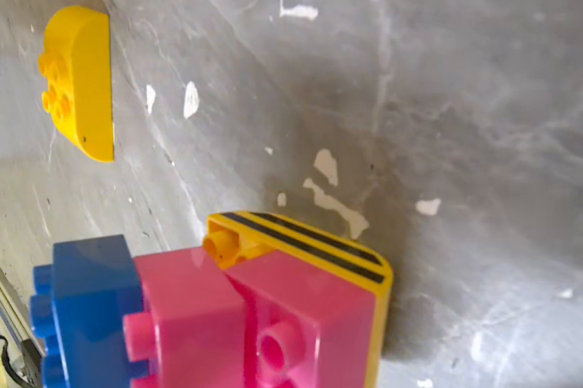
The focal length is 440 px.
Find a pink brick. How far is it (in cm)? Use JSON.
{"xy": [187, 333], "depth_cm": 9.3}
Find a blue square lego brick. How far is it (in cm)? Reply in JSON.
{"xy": [87, 287], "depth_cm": 9.9}
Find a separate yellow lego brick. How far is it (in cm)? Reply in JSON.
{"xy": [74, 63], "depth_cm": 19.8}
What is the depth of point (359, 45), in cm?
10.8
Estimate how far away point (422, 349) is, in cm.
11.5
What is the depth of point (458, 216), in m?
0.10
